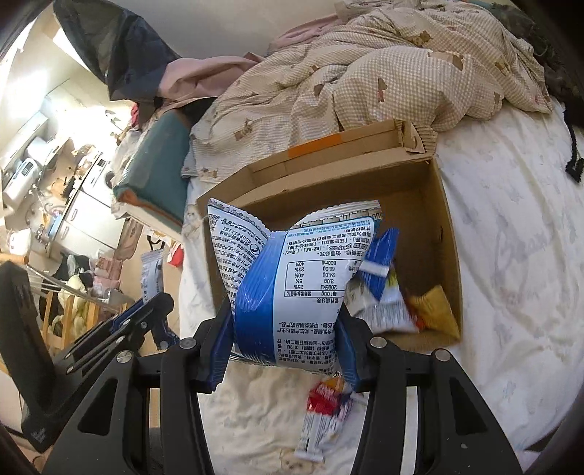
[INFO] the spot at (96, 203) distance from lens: 191 cm
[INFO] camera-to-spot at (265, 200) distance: 25 cm
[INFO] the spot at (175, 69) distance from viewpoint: 63 cm
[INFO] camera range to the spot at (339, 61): 39 cm
